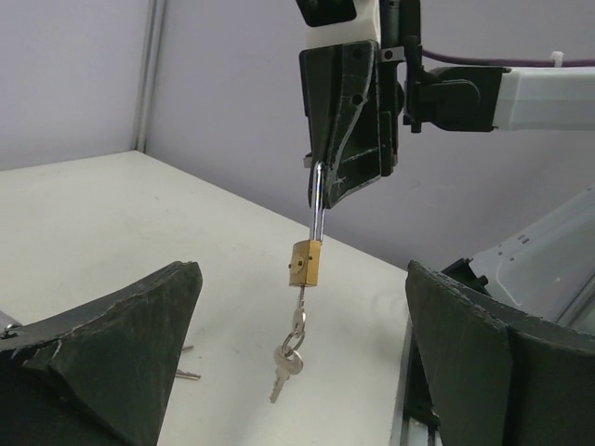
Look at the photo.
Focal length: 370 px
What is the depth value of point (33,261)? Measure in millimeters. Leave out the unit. 438
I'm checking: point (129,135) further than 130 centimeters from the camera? Nope.
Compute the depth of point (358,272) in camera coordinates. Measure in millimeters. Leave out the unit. 669
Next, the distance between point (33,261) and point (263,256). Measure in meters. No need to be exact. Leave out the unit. 0.32
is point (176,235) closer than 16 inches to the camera Nope.
